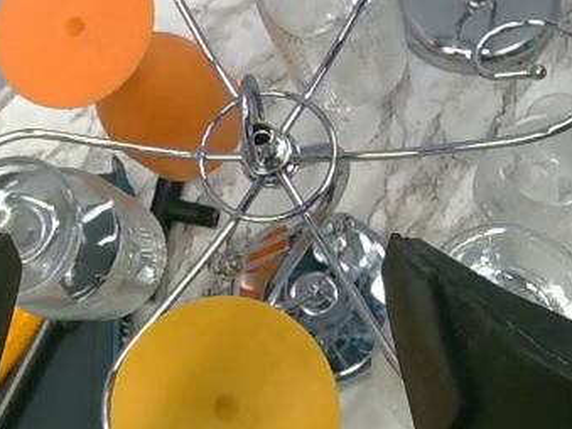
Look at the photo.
From where the picture was taken, the point at (176,411) is about 22cm away.
Of the point at (91,81) and the point at (140,291), the lower depth value goes to the point at (91,81).
Measured from the camera, the point at (135,12) is 27cm away.
The camera's distance to the point at (552,228) comes out to 57cm.
The distance from the point at (91,81) to the point at (552,228) is 43cm.
By my estimate, the point at (442,174) is 59cm from the camera.
The range from the camera to the point at (535,4) is 61cm.
The segment joining the point at (535,4) and the point at (442,174) has a length of 18cm.
